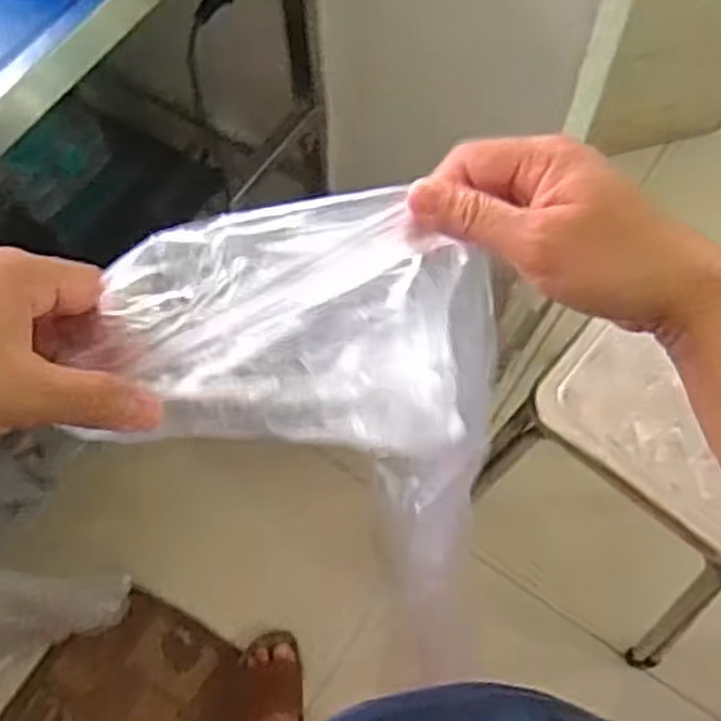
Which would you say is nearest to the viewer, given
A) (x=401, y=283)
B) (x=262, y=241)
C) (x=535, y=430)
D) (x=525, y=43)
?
(x=262, y=241)

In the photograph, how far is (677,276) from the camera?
34.5 cm

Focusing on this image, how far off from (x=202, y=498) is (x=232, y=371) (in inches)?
40.63

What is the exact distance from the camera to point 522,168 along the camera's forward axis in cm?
36.6

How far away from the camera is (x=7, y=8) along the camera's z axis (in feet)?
2.195

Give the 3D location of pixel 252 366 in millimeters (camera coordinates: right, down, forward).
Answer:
(-50, 2, 404)

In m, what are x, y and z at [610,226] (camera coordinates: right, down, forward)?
(0.099, -0.054, 0.346)

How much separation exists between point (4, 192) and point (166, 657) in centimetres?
70.5

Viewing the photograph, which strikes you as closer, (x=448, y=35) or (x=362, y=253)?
(x=362, y=253)

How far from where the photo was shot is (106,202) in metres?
1.259

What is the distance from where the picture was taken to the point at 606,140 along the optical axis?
1505 millimetres

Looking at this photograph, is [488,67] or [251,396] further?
[488,67]

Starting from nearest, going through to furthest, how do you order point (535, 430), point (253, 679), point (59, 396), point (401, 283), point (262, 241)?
point (59, 396), point (262, 241), point (401, 283), point (535, 430), point (253, 679)

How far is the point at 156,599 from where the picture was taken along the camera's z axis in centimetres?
132.2

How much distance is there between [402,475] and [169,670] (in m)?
0.783

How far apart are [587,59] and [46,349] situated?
2.107 ft

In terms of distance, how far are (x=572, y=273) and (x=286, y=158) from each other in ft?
3.043

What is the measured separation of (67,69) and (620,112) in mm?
1048

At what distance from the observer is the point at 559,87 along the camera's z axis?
0.869 meters

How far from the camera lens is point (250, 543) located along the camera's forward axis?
140.1cm

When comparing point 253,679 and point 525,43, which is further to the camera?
point 253,679

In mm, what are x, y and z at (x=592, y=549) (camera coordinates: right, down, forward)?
(357, 288, 1388)

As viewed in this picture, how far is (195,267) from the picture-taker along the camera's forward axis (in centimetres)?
36.4
